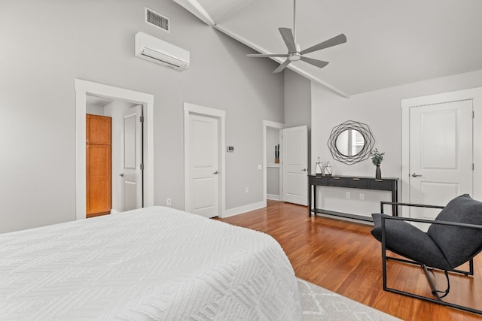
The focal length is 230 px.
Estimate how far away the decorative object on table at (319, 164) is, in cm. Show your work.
Opposite edges: (319, 156), (318, 175)
Physical size: about 37.3 cm
Size in pixels = sqrt((319 - 318)^2 + (175 - 156)^2) = 19 px
Distance = focal length * physical size / size in pixels = 230 * 37.3 / 19 = 451.5 cm
